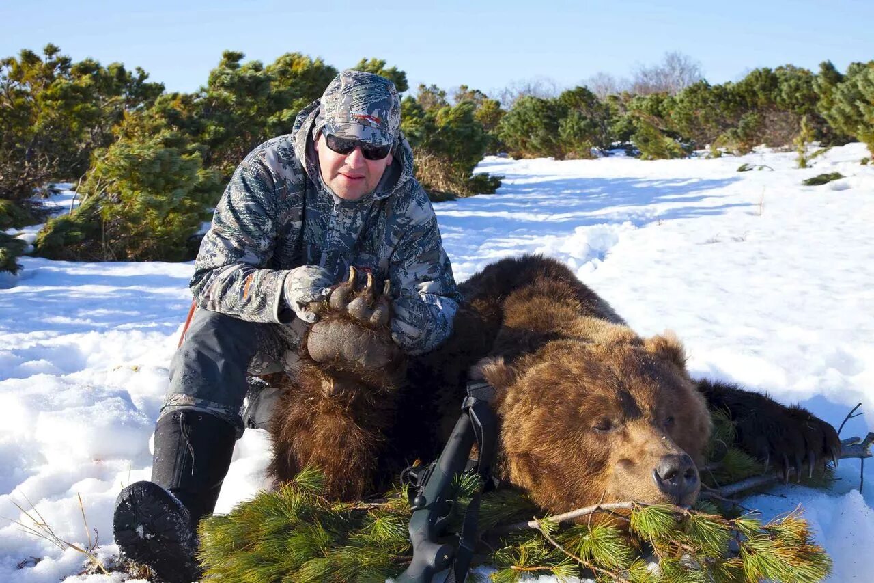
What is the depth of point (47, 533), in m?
2.479
